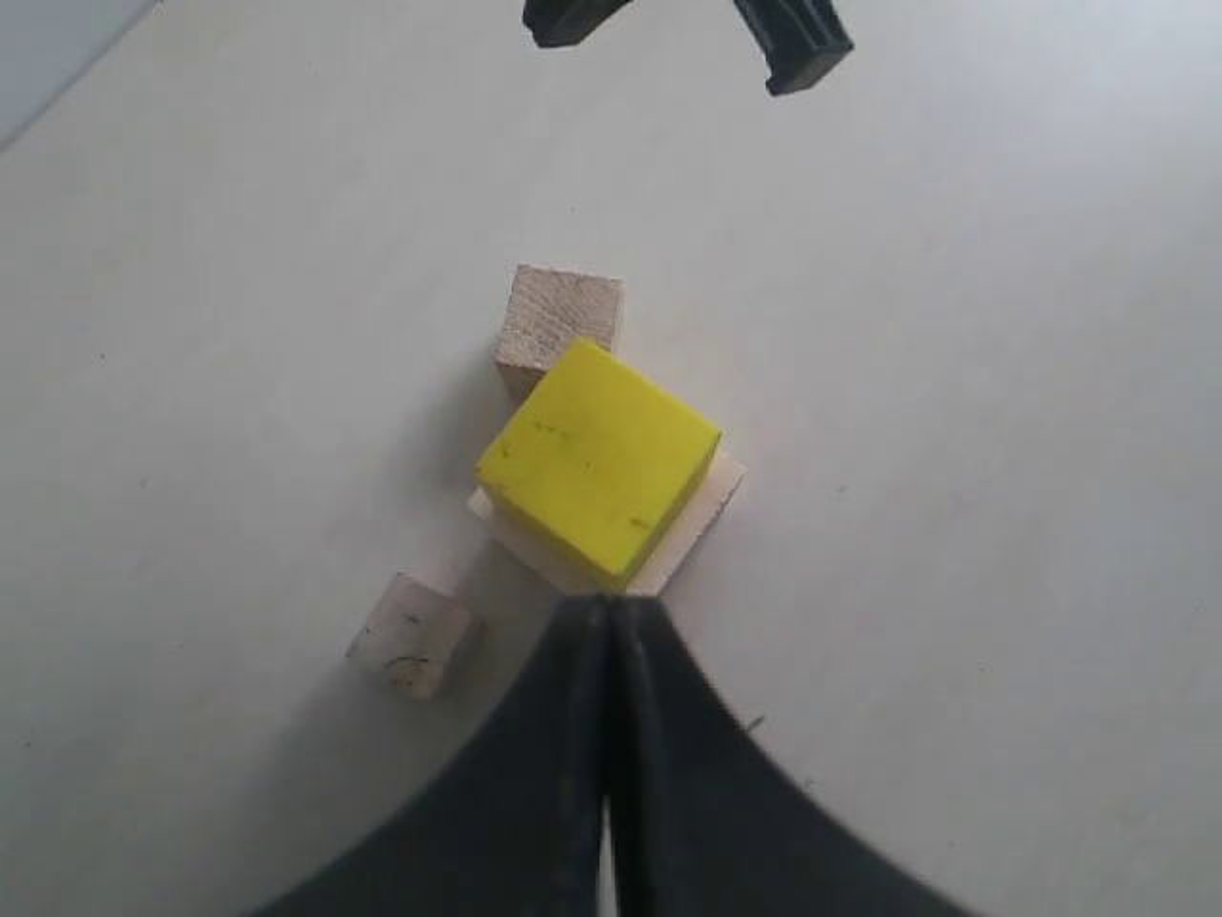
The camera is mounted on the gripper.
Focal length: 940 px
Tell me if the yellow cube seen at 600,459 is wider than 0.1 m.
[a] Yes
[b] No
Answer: b
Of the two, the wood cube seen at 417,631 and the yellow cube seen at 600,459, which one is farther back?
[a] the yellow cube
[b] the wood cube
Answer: b
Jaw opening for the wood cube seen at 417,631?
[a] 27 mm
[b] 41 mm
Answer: b
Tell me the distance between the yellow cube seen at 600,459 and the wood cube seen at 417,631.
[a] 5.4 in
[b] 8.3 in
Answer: a
